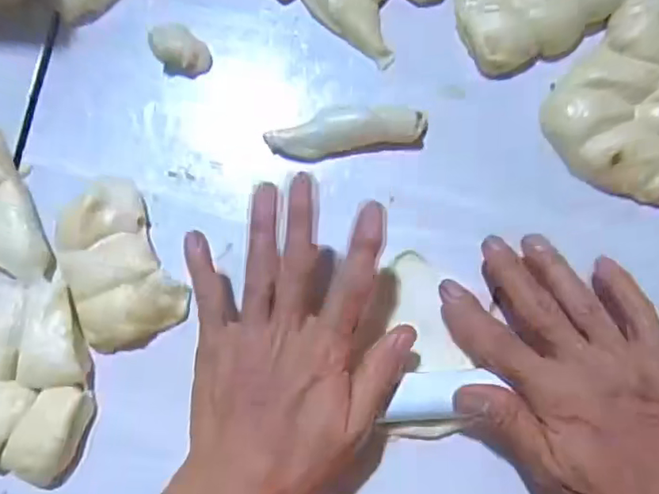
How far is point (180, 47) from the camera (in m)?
0.346
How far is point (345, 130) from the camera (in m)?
0.339
